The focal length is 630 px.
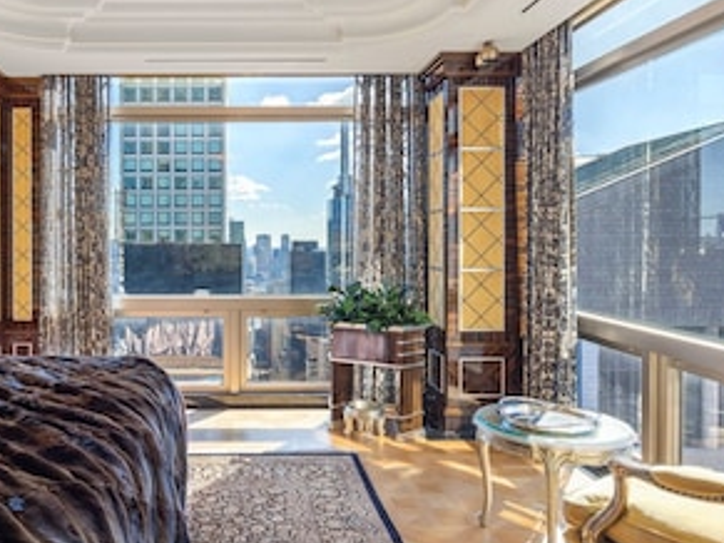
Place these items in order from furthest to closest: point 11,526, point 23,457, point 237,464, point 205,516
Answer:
point 237,464, point 205,516, point 23,457, point 11,526

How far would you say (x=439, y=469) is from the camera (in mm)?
4121

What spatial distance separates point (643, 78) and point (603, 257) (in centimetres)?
107

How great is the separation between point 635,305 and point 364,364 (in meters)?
1.84

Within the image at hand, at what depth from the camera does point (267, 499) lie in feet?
11.2

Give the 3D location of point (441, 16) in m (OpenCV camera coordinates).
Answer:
(0.45, -1.57, 3.99)

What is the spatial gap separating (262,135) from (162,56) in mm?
1244

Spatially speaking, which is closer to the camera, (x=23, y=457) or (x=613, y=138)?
(x=23, y=457)

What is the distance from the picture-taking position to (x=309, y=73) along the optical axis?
4.98m

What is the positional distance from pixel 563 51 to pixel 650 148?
0.86 metres

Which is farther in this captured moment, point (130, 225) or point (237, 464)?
point (130, 225)

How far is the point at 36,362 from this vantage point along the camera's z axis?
261 cm

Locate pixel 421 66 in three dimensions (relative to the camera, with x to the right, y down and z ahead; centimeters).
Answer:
(41, -158, 498)

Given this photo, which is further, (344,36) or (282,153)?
(282,153)

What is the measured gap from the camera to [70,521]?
4.28ft

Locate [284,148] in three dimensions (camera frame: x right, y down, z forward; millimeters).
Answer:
(-708, -1069, 5410)

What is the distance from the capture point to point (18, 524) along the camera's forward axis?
3.86 ft

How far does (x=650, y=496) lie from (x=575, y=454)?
50 centimetres

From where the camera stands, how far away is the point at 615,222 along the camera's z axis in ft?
13.4

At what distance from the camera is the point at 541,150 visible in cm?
442

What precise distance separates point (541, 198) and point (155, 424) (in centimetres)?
313

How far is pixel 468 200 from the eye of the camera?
15.5ft

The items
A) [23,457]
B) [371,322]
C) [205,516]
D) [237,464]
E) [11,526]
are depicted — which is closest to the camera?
[11,526]
